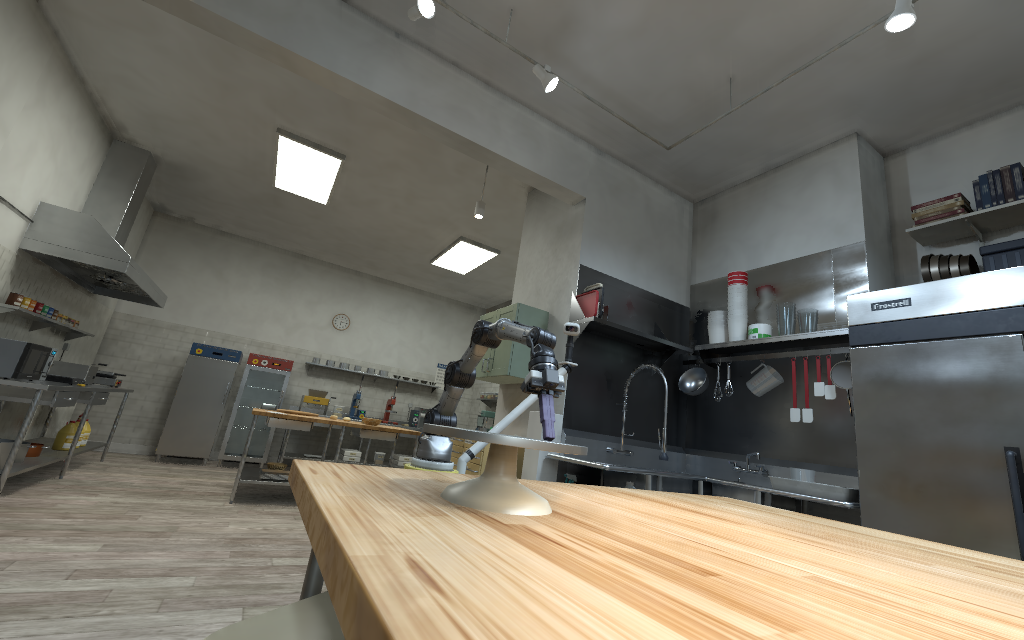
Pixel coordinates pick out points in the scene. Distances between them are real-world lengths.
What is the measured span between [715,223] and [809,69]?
147.9 cm

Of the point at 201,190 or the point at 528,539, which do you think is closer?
the point at 528,539

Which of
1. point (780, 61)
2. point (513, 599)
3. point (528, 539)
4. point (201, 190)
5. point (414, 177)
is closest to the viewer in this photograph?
point (513, 599)

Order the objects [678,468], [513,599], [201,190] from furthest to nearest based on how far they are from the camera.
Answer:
1. [201,190]
2. [678,468]
3. [513,599]

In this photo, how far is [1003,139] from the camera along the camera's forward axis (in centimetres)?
277.7

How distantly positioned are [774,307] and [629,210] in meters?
1.426

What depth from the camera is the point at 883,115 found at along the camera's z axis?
9.752ft

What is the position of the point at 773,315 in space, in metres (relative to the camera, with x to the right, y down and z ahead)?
(2.055, -0.035, 3.326)

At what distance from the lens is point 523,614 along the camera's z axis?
298 millimetres

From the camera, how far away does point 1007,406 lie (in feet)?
5.988

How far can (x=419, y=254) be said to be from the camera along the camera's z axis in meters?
6.688

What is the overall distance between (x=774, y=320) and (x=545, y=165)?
2173 millimetres

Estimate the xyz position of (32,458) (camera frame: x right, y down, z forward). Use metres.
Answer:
(-4.220, 1.219, 3.724)

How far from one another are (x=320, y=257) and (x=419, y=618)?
8043 mm

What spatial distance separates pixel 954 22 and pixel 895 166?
116.6cm

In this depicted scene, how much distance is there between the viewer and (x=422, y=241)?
618.6 centimetres

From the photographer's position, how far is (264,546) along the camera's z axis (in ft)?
9.926

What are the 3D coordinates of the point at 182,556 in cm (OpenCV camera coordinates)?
(-205.3, 147.4, 263.7)

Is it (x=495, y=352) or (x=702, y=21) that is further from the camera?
(x=495, y=352)

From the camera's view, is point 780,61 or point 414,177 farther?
point 414,177

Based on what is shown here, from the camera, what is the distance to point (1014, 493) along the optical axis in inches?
67.59

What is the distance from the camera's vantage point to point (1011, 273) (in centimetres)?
191.7

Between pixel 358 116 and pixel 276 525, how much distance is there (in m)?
3.598
